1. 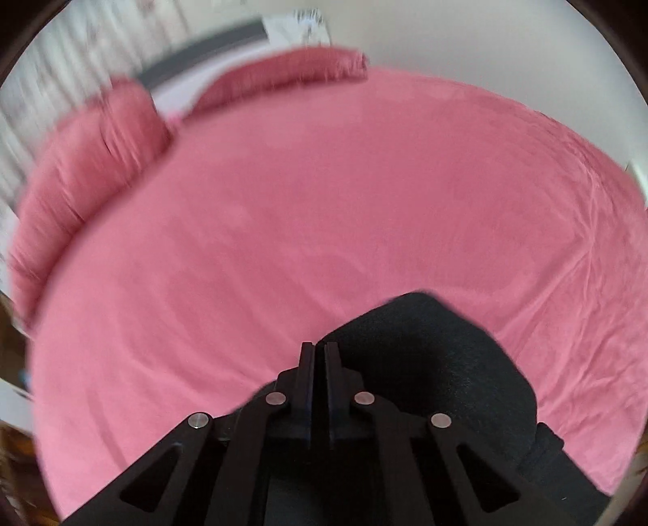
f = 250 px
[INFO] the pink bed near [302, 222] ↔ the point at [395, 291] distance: 13 centimeters.
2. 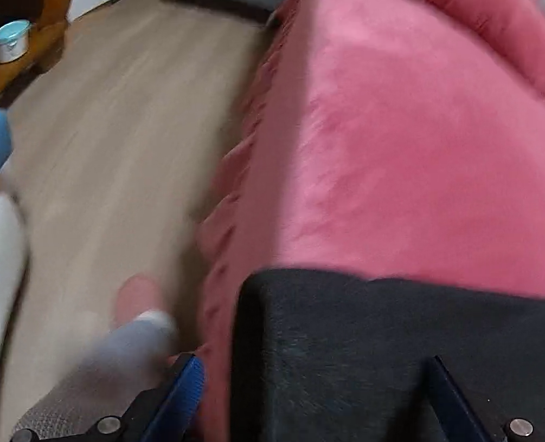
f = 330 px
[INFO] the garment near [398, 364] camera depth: 11 centimeters.
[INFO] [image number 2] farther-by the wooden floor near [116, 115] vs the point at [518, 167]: 46 centimeters.
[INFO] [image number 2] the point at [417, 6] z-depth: 73 centimeters.
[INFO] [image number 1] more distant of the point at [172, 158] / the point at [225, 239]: The point at [172, 158].
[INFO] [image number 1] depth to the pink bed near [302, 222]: 28 centimeters.
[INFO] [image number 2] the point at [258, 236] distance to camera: 26 centimeters.
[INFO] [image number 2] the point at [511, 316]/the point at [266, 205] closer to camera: The point at [511, 316].
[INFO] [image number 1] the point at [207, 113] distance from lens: 77 centimeters.
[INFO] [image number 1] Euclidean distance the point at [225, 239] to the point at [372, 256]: 18 centimeters.
